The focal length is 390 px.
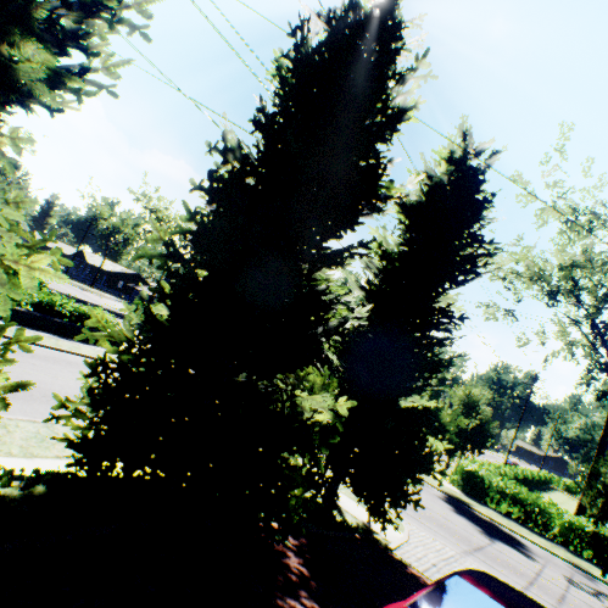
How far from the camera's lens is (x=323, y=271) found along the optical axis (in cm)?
780

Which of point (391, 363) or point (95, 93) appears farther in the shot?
point (391, 363)

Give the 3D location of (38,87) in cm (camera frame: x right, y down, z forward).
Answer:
(-217, -178, 337)

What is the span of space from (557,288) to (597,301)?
347cm

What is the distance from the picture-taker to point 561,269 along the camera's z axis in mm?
24151

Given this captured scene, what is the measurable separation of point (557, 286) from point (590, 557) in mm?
16235

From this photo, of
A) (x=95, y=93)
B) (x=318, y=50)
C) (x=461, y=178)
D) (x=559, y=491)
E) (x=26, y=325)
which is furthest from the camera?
(x=559, y=491)

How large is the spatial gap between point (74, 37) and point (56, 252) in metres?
2.51

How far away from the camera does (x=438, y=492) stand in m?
20.8

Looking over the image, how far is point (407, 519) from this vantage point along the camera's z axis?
13.8m

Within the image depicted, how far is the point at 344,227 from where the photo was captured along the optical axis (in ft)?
22.8

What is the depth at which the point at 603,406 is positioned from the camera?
252ft

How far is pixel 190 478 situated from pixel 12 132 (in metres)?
5.50

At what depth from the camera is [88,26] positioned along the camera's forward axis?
15.4 ft

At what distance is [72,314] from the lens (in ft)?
71.5

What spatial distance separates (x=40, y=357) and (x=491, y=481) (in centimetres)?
2450

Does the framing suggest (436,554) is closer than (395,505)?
No

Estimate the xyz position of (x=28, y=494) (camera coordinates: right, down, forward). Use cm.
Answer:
(-308, 215, 444)

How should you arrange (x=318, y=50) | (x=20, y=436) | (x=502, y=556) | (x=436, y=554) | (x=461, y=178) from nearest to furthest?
(x=318, y=50)
(x=20, y=436)
(x=461, y=178)
(x=436, y=554)
(x=502, y=556)

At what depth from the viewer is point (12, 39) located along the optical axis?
3.21 metres

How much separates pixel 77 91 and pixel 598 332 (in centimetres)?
3175

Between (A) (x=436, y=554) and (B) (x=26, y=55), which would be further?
(A) (x=436, y=554)

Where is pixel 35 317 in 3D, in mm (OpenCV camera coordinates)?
(-13338, 728, 20067)
